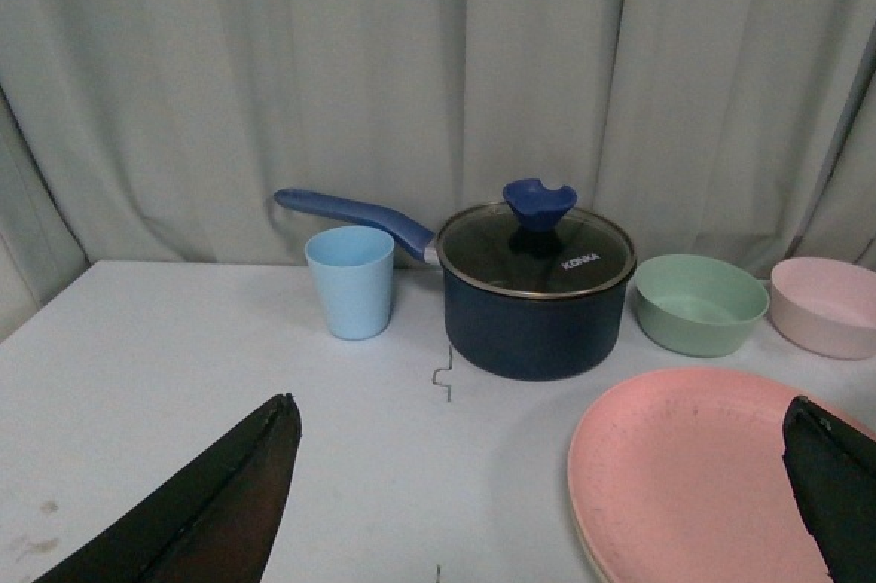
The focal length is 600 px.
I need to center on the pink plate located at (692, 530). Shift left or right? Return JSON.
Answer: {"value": "right"}
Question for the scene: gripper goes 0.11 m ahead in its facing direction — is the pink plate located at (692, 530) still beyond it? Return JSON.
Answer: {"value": true}
